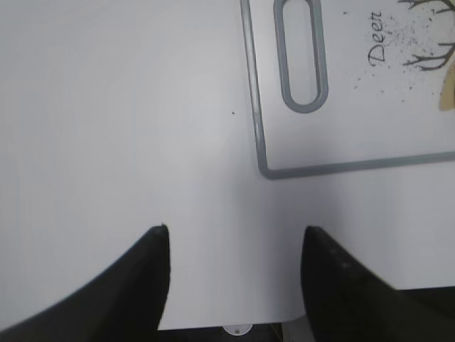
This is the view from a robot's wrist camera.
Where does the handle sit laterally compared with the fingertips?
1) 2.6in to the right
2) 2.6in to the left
1
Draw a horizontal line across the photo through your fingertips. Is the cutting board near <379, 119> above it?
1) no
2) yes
2
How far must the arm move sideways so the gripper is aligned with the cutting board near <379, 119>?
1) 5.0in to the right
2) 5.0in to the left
1
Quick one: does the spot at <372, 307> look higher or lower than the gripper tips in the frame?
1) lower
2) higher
1
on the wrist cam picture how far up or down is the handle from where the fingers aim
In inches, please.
0.3in up
